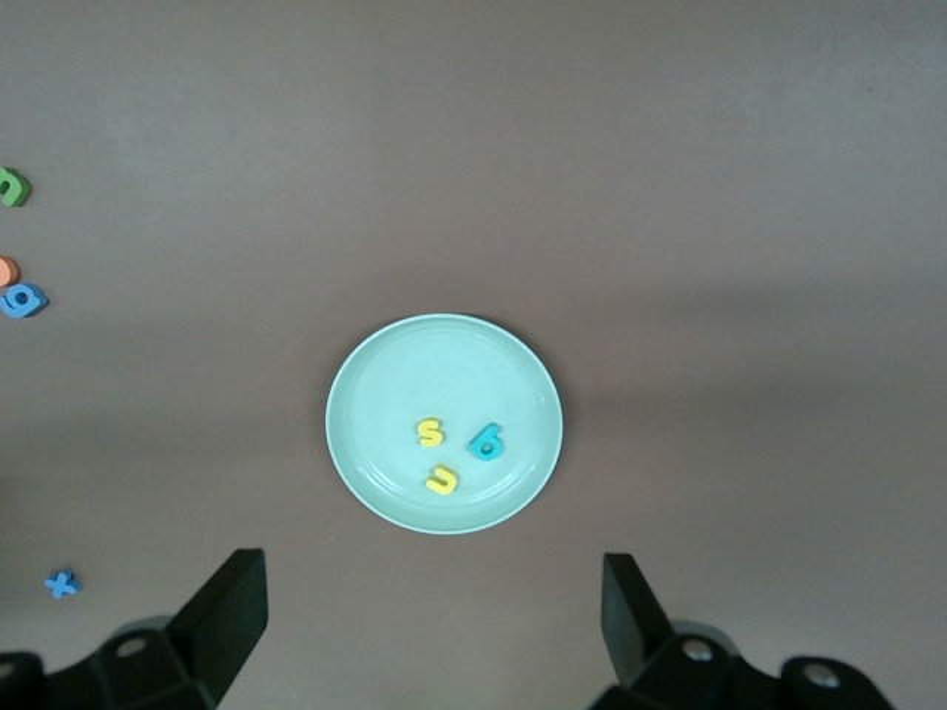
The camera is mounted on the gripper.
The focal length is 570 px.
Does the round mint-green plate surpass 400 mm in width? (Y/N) N
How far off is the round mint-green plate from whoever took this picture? 484 mm
